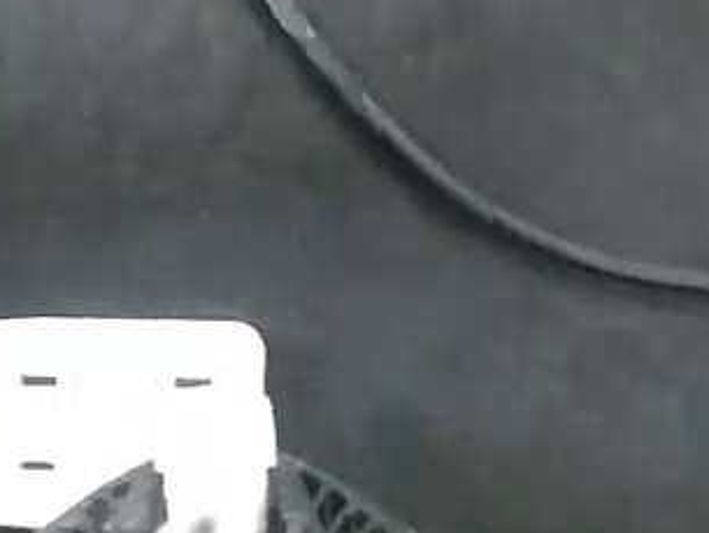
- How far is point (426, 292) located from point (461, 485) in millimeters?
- Approx. 30mm.
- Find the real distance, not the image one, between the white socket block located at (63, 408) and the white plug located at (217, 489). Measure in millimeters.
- Approx. 31mm.
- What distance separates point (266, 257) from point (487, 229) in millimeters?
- Approx. 34mm.
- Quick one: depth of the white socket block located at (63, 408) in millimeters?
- Approx. 145mm.
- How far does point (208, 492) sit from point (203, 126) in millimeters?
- Approx. 64mm.
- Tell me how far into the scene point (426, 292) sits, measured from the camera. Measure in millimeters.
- Approx. 163mm.
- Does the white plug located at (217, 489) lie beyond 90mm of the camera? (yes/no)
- Yes.
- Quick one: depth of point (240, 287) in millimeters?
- Approx. 163mm.
